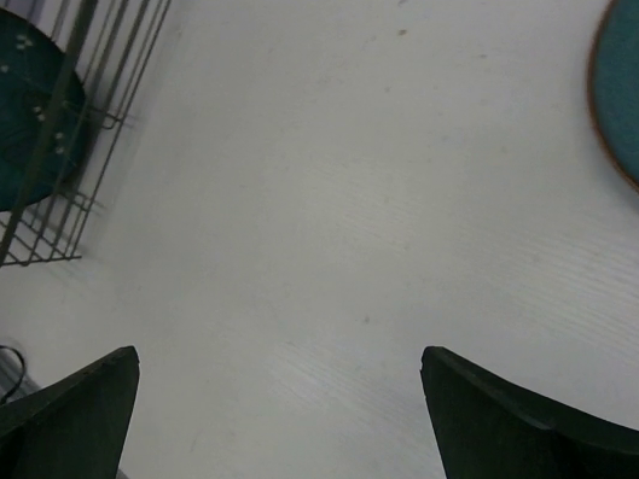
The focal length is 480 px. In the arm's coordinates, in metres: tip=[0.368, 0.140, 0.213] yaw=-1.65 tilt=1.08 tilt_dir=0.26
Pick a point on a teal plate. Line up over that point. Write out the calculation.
Teal plate: at (628, 52)
Where the gripper would land: (447, 353)
Error right in the picture ≈ 0.121 m
Error up in the picture ≈ 0.175 m
Picture right, in the arm's axes = (cos(yaw), sin(yaw)) = (cos(-1.65), sin(-1.65)) = (-0.079, -0.997)
Picture up, in the arm's axes = (-sin(yaw), cos(yaw)) = (0.997, -0.079)
Move = error right * picture right + error up * picture up = 0.121 * (-0.079, -0.997) + 0.175 * (0.997, -0.079) = (0.165, -0.134) m
Goal = tip + move = (0.368, 0.140) + (0.165, -0.134) = (0.533, 0.006) m
Distance to move = sqrt(0.165^2 + (-0.134)^2) = 0.213 m
Lined up to begin with (within 0.02 m)? 0.213 >= 0.02, so no
